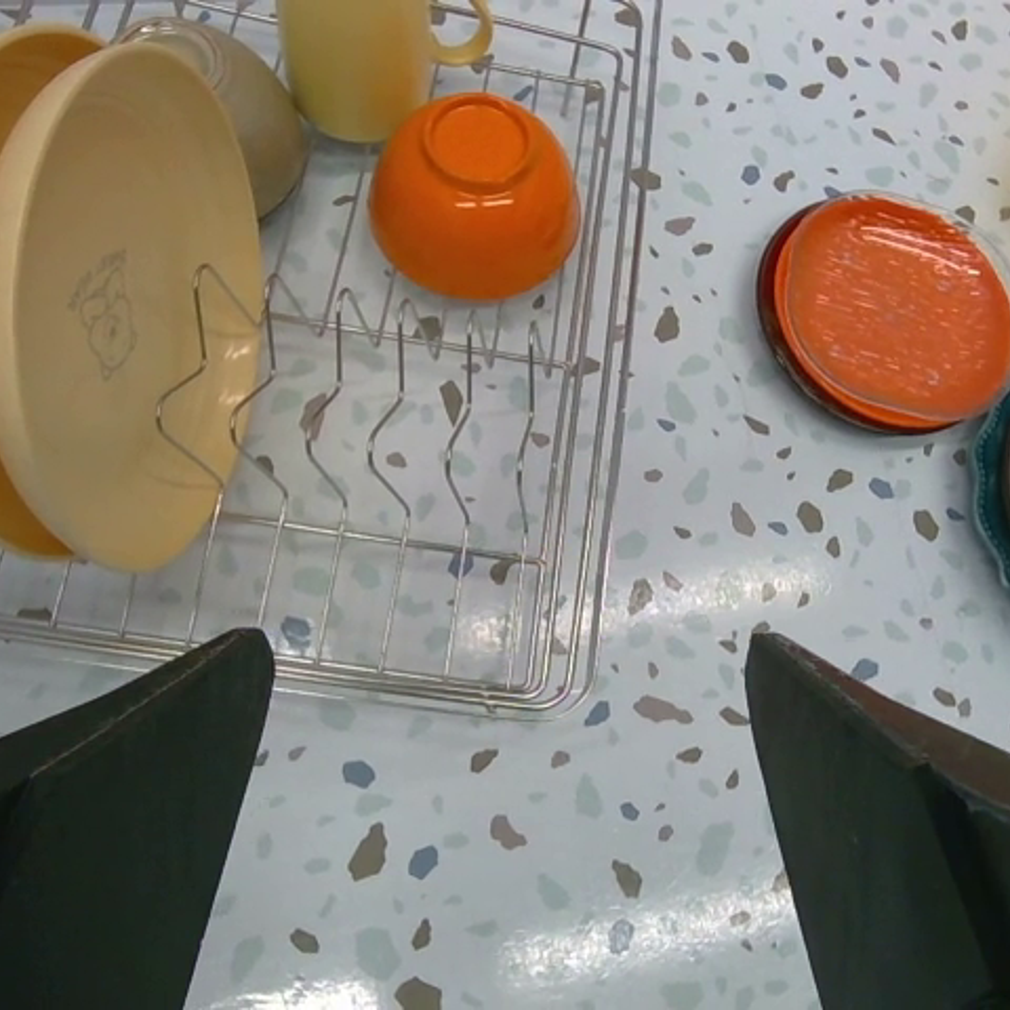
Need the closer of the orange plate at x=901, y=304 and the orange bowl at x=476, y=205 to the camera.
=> orange bowl
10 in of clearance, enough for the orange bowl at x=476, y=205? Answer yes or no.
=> Yes
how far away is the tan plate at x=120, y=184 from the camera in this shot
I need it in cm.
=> 30.8
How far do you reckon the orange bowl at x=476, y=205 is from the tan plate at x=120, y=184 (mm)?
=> 159
